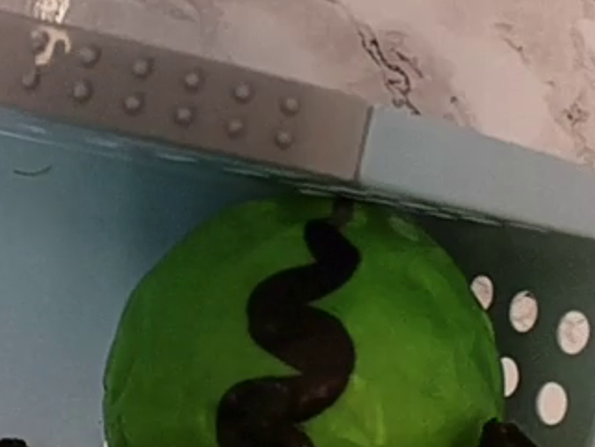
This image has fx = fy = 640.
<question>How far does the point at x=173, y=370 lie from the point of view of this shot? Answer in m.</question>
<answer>0.098</answer>
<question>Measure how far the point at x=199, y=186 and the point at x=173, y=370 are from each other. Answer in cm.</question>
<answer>6.9</answer>
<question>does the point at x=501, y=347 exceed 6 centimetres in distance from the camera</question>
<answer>Yes.</answer>
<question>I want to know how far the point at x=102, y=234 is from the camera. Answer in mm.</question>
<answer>153</answer>
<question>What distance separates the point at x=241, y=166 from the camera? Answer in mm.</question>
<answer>89</answer>
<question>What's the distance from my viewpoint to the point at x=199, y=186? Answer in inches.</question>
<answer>6.3</answer>
